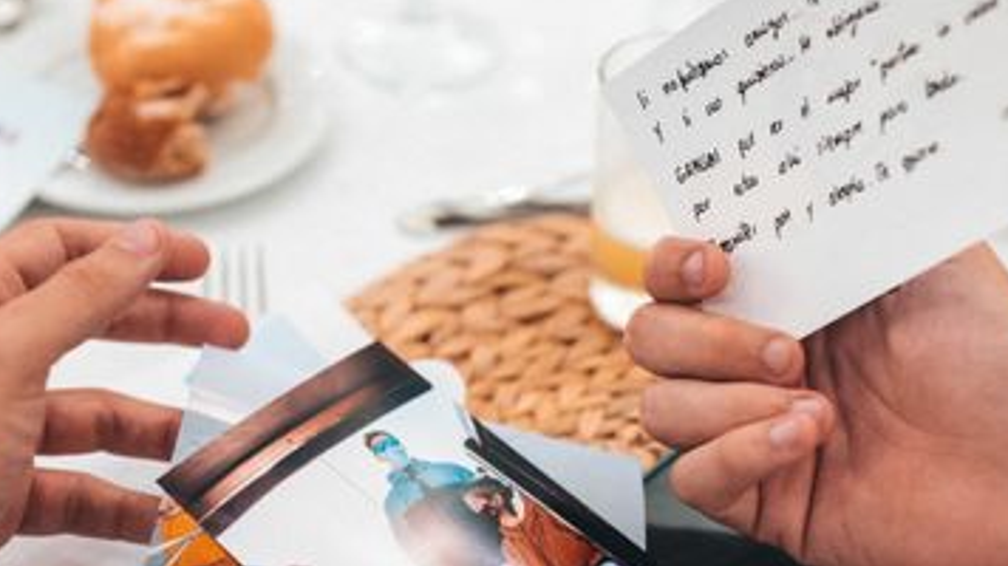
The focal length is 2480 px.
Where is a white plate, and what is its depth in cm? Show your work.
Location: (233, 142)
Opposite edges: (41, 191), (332, 106)
Size in pixels = √((332 - 41)² + (191 - 106)²) = 303 px
True size ≈ 13.5 cm
Distance = focal length × true size / size in pixels = 2480 × 13.5 / 303 = 110.5 cm
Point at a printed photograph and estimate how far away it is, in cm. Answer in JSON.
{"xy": [420, 556], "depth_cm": 83.2}
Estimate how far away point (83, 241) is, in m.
0.872
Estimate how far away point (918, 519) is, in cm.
83.6
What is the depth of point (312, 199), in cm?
108.0
